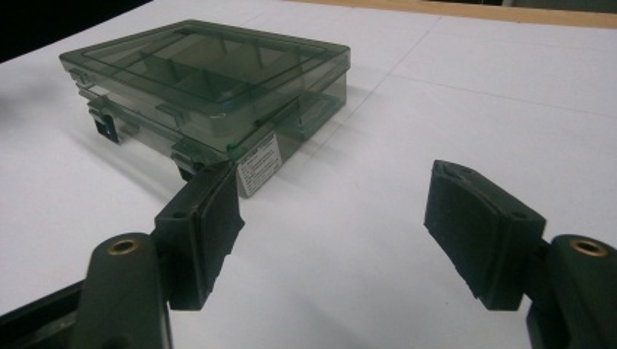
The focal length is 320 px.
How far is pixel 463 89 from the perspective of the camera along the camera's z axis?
0.26 m

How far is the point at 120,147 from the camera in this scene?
0.864 feet

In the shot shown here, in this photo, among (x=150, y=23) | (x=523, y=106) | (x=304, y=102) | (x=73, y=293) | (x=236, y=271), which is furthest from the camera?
(x=150, y=23)

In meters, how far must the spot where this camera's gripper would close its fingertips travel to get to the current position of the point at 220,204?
0.04

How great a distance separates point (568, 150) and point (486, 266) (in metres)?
0.18

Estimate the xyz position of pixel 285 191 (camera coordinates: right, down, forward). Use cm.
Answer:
(-1.4, 1.1, 20.5)

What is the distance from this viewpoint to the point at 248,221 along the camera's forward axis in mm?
192

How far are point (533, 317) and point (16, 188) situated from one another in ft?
1.07

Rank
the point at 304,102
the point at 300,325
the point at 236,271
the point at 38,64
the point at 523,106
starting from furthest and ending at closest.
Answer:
the point at 38,64
the point at 523,106
the point at 304,102
the point at 236,271
the point at 300,325

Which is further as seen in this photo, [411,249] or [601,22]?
[601,22]

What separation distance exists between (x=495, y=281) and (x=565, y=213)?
0.13 m

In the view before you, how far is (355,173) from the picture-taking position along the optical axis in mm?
209

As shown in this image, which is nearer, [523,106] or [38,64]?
[523,106]

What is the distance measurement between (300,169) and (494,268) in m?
0.15

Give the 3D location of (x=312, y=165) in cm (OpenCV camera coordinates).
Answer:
(0.3, -0.6, 22.0)

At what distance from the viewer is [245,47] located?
283 millimetres

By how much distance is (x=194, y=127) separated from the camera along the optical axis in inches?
7.09

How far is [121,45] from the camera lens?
0.914 feet

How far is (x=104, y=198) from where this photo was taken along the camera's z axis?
0.22 metres

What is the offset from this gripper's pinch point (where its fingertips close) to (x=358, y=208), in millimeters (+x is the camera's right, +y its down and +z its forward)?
(21, 14, 76)

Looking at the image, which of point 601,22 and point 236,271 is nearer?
point 236,271

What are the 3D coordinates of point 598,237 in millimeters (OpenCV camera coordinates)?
(144, 32, 156)

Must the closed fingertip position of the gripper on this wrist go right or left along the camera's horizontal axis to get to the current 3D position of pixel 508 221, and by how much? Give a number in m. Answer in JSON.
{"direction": "right", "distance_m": 0.035}

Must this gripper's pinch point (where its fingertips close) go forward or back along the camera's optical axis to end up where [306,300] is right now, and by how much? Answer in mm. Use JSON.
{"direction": "forward", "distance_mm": 41}

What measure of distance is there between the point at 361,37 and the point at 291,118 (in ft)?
0.68

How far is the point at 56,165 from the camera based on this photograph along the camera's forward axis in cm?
25.8

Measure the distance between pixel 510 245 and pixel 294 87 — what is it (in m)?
0.16
